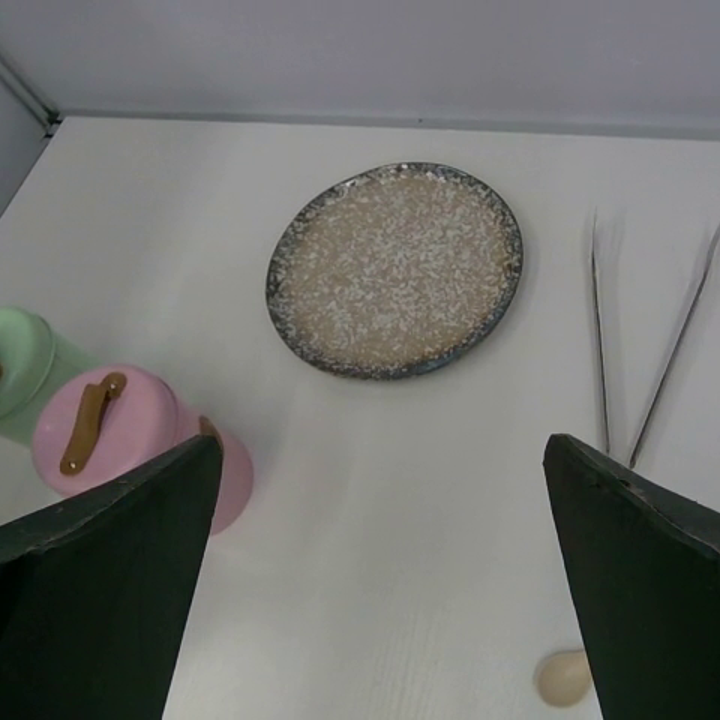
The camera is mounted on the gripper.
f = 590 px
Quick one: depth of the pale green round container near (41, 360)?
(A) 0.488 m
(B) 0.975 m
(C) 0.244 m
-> (A)
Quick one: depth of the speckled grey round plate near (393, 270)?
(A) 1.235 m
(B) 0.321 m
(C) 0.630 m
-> (C)
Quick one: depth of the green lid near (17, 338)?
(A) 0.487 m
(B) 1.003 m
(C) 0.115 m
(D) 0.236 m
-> (A)
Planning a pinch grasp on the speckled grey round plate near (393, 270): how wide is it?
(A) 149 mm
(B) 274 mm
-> (B)
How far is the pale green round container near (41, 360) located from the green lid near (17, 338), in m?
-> 0.027 m
